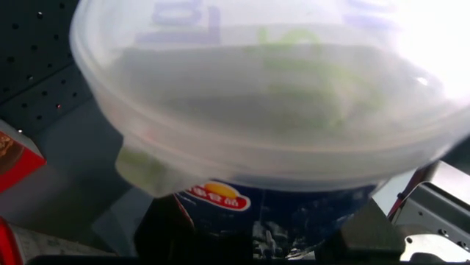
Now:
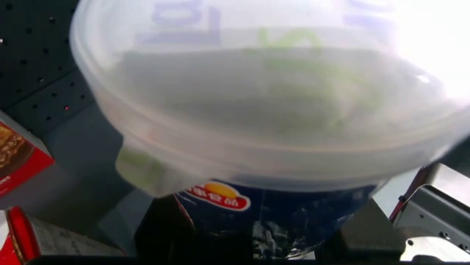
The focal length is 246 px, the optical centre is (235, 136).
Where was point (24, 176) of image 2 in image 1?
[14, 177]
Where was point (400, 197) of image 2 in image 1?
[399, 194]
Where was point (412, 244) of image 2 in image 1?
[411, 241]
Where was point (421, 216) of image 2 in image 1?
[420, 213]
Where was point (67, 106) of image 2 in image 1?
[58, 105]
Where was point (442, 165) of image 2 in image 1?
[442, 164]
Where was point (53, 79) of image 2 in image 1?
[43, 76]
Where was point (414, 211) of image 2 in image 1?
[413, 208]
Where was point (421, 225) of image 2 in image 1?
[420, 223]
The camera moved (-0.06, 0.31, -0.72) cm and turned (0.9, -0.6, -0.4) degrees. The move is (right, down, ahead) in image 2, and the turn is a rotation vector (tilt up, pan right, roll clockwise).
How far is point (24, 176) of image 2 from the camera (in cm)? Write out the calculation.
Same point in image 1: (14, 177)
Lens distortion: small
Corrected for the turn = (14, 177) rotated by (-0.9, 0.6, 0.4) degrees = (18, 179)
Parallax in x = 18 − 24 = -6 px, too small to triangulate
Depth ≈ 27.8 cm
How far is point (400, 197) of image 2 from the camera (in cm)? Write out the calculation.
Same point in image 1: (399, 194)
Lens distortion: small
Corrected for the turn = (399, 194) rotated by (-0.9, 0.6, 0.4) degrees = (403, 200)
Parallax in x = 403 − 400 = 3 px, too small to triangulate
Depth ≈ 40.4 cm
